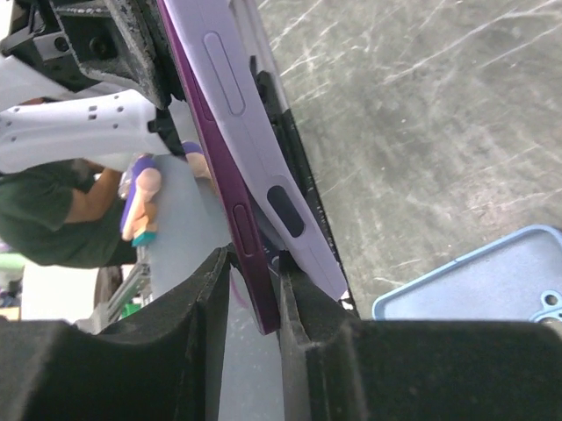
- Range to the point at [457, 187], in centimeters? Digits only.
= 28.7
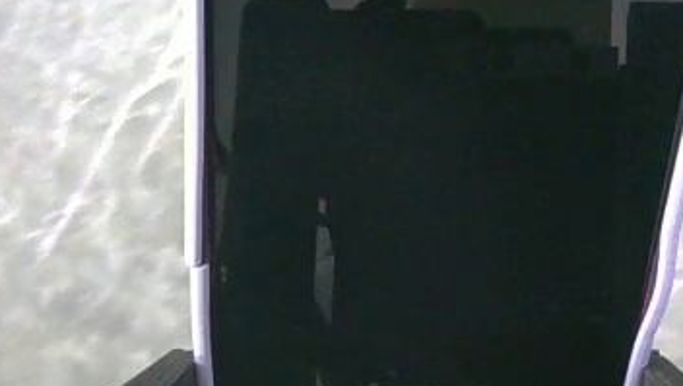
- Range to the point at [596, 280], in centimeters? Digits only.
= 12.2
